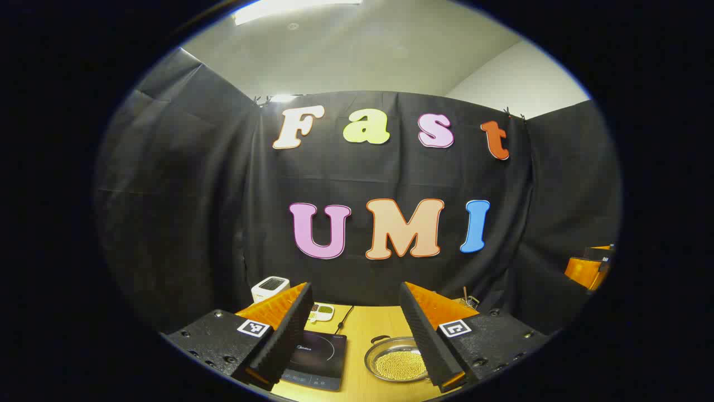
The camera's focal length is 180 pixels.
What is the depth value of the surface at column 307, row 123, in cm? 80.7 centimetres
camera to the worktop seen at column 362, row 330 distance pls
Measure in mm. 551 millimetres
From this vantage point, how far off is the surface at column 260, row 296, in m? 0.537 metres
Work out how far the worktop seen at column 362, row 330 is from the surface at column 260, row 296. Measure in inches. 17.2 inches
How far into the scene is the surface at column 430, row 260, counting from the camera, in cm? 73.5 centimetres
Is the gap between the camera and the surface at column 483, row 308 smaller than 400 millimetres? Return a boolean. false
